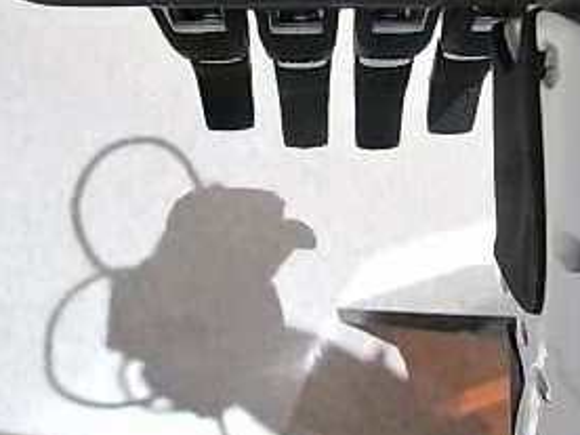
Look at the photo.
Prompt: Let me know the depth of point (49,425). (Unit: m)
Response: about 0.464 meters

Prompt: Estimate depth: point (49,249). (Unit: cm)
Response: about 49.4 centimeters

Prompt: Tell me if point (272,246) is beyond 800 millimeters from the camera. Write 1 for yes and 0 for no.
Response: 0

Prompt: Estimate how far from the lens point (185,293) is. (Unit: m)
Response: about 0.501 meters

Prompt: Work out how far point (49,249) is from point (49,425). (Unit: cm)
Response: about 11.7 centimeters

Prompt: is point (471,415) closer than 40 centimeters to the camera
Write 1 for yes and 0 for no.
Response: 0

